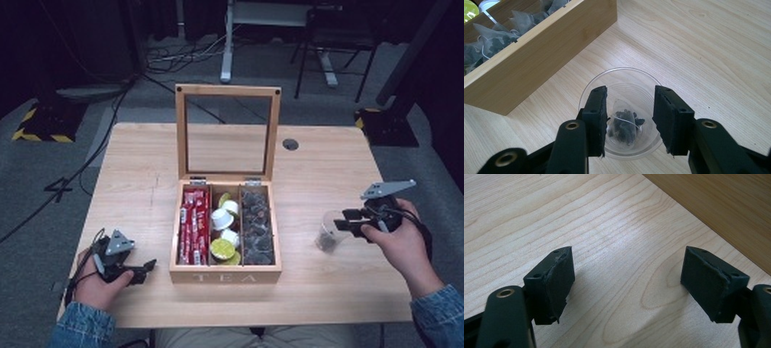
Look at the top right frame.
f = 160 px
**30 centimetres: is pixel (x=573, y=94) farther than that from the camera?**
Nope

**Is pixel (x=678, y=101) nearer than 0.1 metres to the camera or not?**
Yep

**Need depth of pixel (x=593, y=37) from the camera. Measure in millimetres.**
254 millimetres

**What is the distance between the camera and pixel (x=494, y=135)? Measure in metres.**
0.206 metres

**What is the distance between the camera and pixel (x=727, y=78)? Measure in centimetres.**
22.6 centimetres

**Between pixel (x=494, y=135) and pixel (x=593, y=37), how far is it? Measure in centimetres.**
19.6 centimetres

